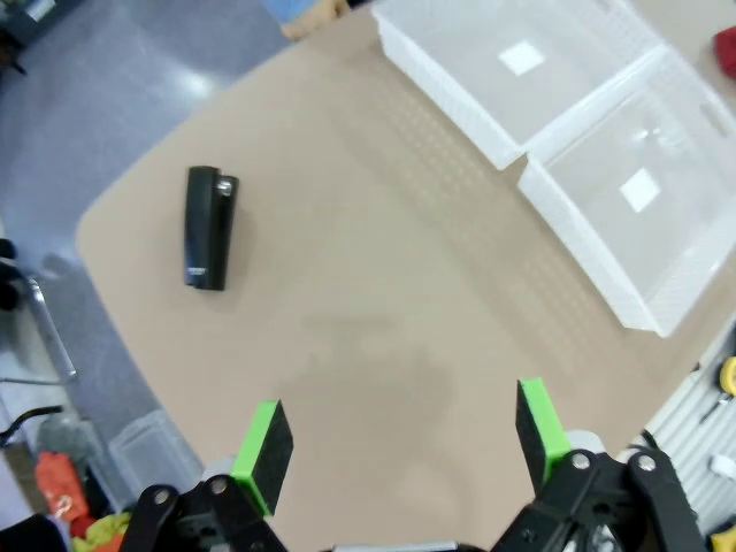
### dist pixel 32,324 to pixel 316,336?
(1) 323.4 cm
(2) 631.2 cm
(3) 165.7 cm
3

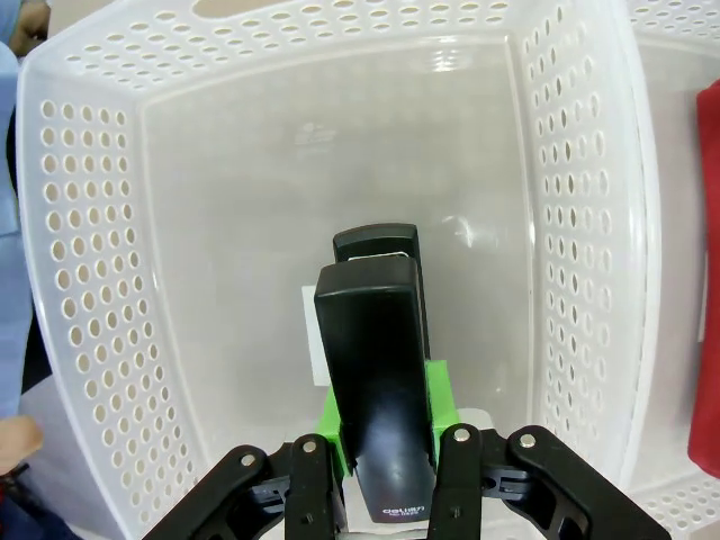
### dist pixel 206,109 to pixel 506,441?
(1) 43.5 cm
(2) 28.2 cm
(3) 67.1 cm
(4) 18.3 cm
4

